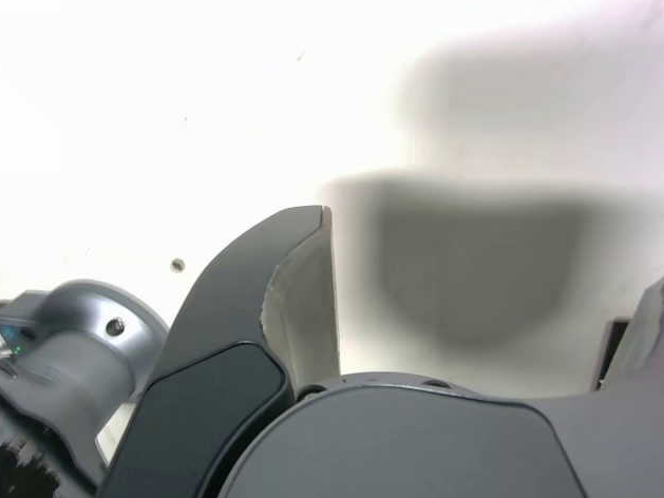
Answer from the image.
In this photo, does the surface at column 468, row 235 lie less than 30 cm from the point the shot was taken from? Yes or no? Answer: Yes
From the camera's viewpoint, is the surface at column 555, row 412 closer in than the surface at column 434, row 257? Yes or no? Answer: Yes
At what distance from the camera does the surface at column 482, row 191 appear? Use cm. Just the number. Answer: 18.4
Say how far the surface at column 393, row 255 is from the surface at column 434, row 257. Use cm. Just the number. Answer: 2.0
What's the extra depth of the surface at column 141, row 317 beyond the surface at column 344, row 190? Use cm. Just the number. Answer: 6.4
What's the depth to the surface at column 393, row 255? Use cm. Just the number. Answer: 21.0
